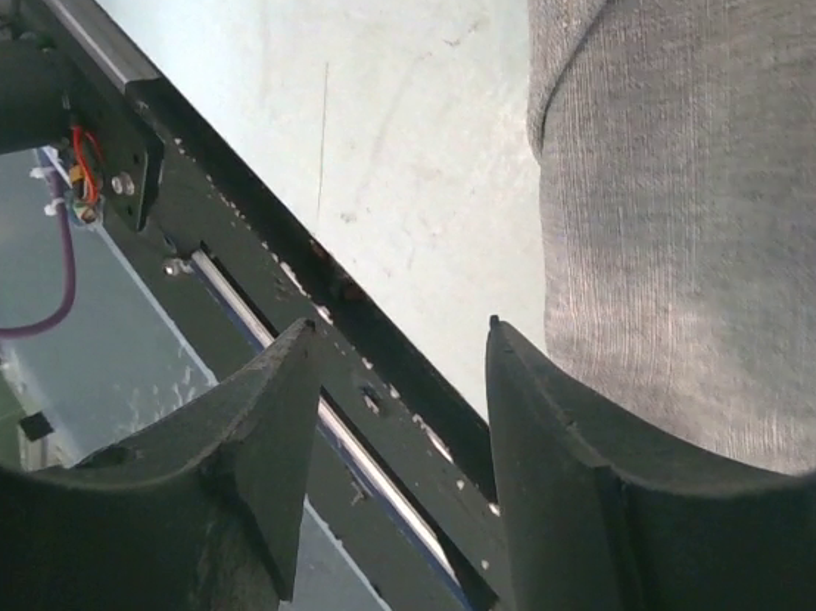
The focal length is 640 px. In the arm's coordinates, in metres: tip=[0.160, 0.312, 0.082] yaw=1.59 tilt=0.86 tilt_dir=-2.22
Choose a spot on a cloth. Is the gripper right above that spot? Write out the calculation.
Cloth: pixel (722, 11)
Where the gripper would land: (534, 257)
Error right in the picture: about 0.040 m
Error up in the picture: about 0.070 m
Picture right, in the arm's axes = (cos(yaw), sin(yaw)) = (cos(1.59), sin(1.59)) = (-0.019, 1.000)
Picture up, in the arm's axes = (-sin(yaw), cos(yaw)) = (-1.000, -0.019)
Move = error right * picture right + error up * picture up = 0.040 * (-0.019, 1.000) + 0.070 * (-1.000, -0.019) = (-0.071, 0.039) m
New position = tip + move = (0.160, 0.312) + (-0.071, 0.039) = (0.089, 0.351) m
Length of the move = sqrt((-0.071)^2 + 0.039^2) = 0.081 m
Lined up (within 0.02 m)? 0.081 >= 0.02, so no
